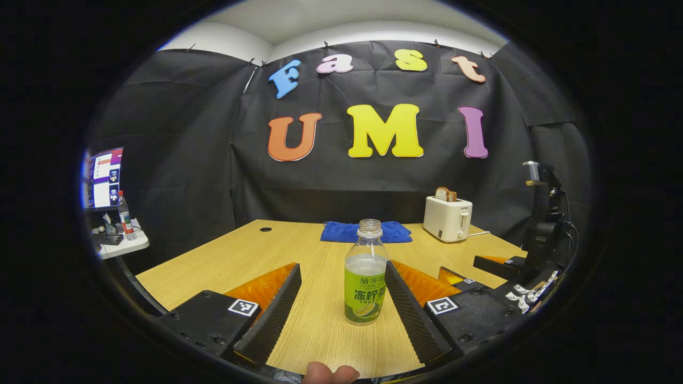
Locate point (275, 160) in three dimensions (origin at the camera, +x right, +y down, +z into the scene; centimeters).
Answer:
(-31.7, -18.5, 75.7)

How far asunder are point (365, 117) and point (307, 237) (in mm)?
617

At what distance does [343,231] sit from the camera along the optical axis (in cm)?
62.3

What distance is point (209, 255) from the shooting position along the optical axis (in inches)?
14.25

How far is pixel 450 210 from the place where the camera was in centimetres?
45.1

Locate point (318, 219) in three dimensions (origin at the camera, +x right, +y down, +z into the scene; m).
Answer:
(-0.105, 0.130, 0.758)

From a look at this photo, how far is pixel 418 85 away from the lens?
606 mm

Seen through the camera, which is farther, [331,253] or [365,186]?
[365,186]

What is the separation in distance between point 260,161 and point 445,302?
877 millimetres

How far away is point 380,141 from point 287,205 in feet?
1.746

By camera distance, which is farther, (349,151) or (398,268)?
(349,151)

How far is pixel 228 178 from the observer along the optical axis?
720mm

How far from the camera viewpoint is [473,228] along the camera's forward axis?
1.809 feet

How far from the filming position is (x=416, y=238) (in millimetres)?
534

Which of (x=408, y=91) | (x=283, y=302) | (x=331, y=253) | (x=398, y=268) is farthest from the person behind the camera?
(x=408, y=91)

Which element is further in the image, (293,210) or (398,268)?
(293,210)

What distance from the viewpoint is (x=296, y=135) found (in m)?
0.748

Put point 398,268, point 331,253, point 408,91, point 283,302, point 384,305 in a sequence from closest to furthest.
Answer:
point 283,302
point 398,268
point 384,305
point 331,253
point 408,91

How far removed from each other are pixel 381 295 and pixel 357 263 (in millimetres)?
68

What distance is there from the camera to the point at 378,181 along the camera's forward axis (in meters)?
0.684

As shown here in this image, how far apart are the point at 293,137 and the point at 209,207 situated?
566mm

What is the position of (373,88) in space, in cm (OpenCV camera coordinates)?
(15.8, -58.4, 66.0)

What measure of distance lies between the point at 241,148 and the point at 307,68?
68.6cm
